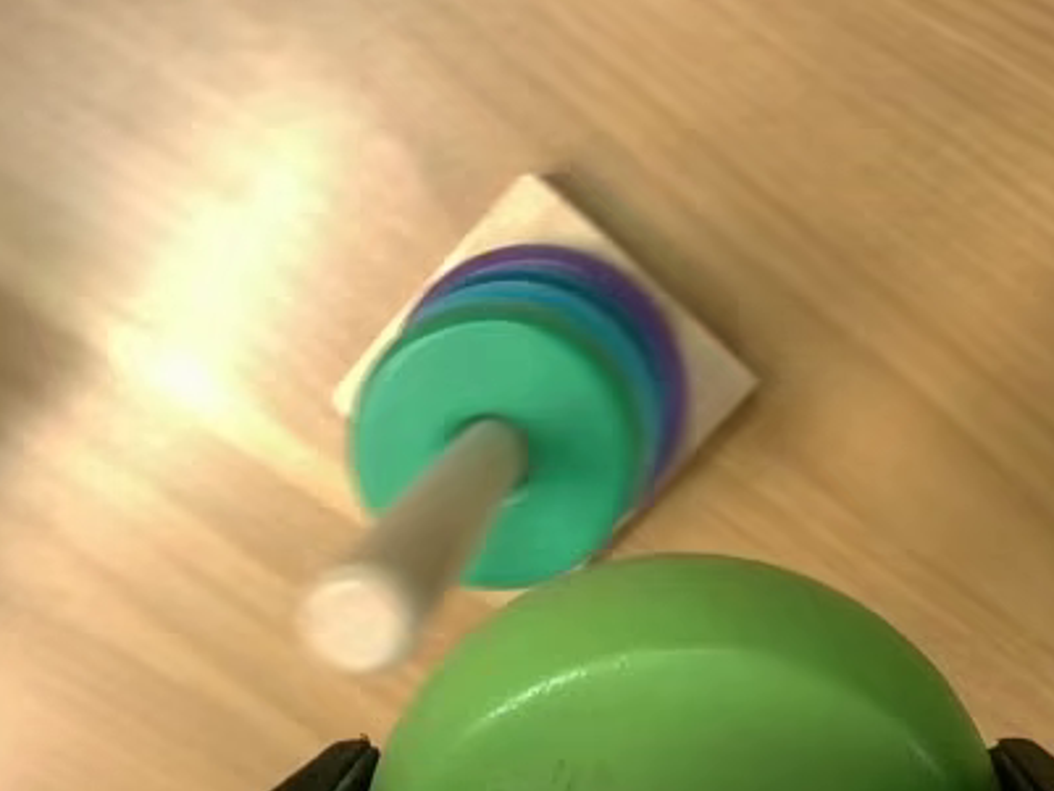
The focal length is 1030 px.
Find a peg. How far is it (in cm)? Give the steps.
Location: (435, 534)
Edge pixels: (385, 511), (459, 582)
Span in pixels = sqrt((459 - 385)^2 + (582 - 511)^2) = 103 px
True span ≈ 1.5 cm
Distance = focal length * true span / span in pixels = 1030 * 1.5 / 103 = 15.0 cm
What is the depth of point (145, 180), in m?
0.284
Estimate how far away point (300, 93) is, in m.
0.281
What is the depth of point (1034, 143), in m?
0.287
